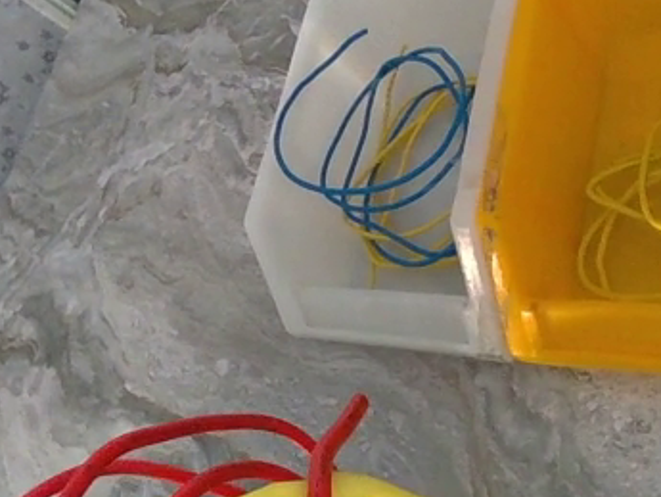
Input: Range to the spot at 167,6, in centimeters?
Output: 63.7 centimeters
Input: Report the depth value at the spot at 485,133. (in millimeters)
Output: 291 millimeters
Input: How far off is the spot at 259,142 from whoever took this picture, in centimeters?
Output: 49.8 centimeters
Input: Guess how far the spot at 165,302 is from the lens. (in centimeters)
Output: 49.5 centimeters
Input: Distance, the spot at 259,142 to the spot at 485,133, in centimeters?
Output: 23.4 centimeters
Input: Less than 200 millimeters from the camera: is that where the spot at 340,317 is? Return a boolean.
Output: false
